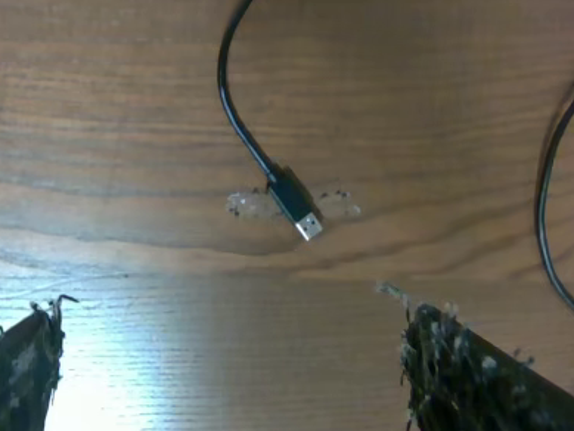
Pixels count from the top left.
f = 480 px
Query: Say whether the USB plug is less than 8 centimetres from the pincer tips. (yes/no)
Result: No.
